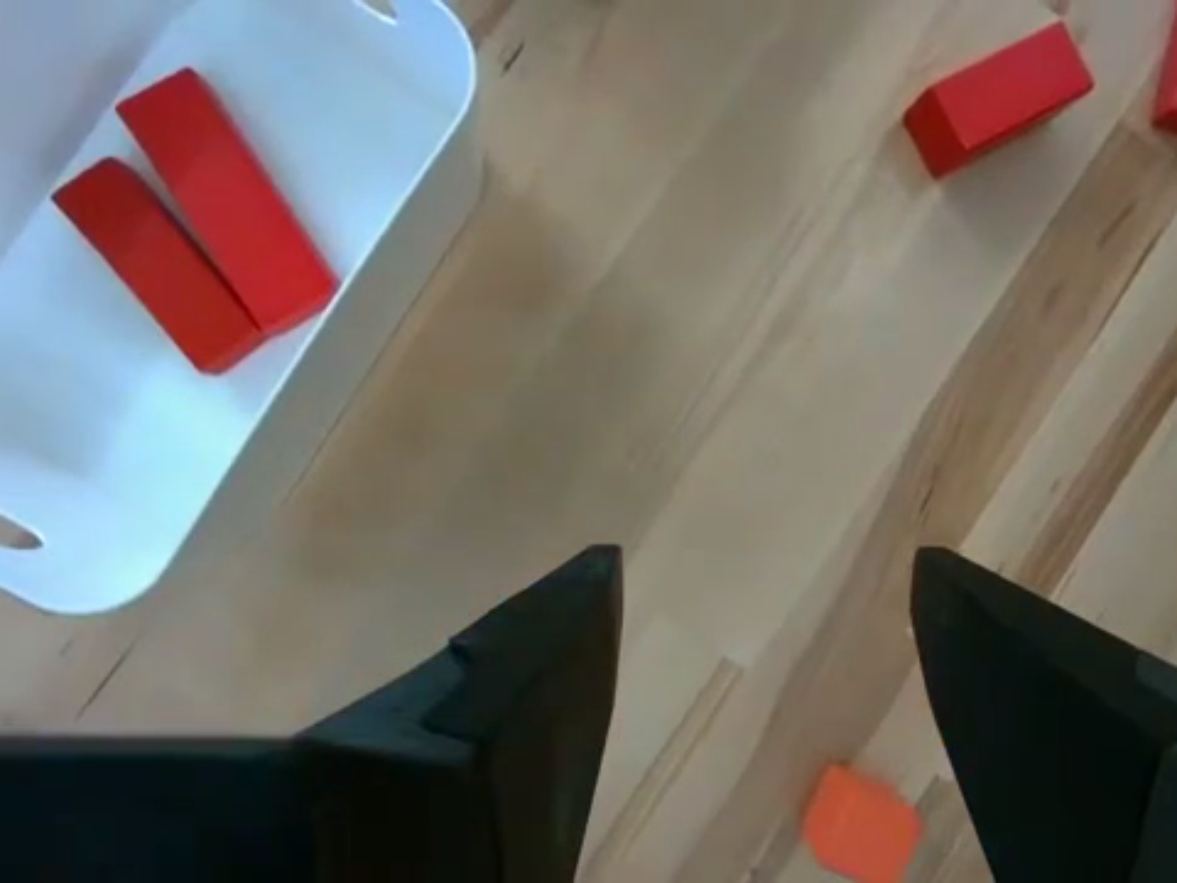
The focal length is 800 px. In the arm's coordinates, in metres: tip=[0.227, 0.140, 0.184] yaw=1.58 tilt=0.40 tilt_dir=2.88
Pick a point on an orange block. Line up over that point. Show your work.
Orange block: at (859, 822)
Spot straight below the gripper: (678, 520)
Error right in the picture ≈ 0.065 m
Error up in the picture ≈ -0.110 m
Picture right, in the arm's axes = (cos(yaw), sin(yaw)) = (cos(1.58), sin(1.58)) = (-0.009, 1.000)
Picture up, in the arm's axes = (-sin(yaw), cos(yaw)) = (-1.000, -0.009)
Move = error right × picture right + error up × picture up = 0.065 × (-0.009, 1.000) + (-0.110) × (-1.000, -0.009) = (0.109, 0.066) m
Target = tip + move = (0.227, 0.140) + (0.109, 0.066) = (0.336, 0.206) m
Length of the move = √(0.109² + 0.066²) = 0.127 m
Lined up before the move (within 0.02 m)? 0.127 ≥ 0.02, so no
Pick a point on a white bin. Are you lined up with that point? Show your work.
White bin: at (133, 454)
Spot straight below the gripper: (678, 520)
Error right in the picture ≈ -0.195 m
Error up in the picture ≈ 0.024 m
Picture right, in the arm's axes = (cos(yaw), sin(yaw)) = (cos(1.58), sin(1.58)) = (-0.009, 1.000)
Picture up, in the arm's axes = (-sin(yaw), cos(yaw)) = (-1.000, -0.009)
Move = error right × picture right + error up × picture up = -0.195 × (-0.009, 1.000) + 0.024 × (-1.000, -0.009) = (-0.022, -0.195) m
Target = tip + move = (0.227, 0.140) + (-0.022, -0.195) = (0.205, -0.055) m
Length of the move = √((-0.022)² + (-0.195)²) = 0.196 m
Lined up (within 0.02 m)? 0.196 ≥ 0.02, so no
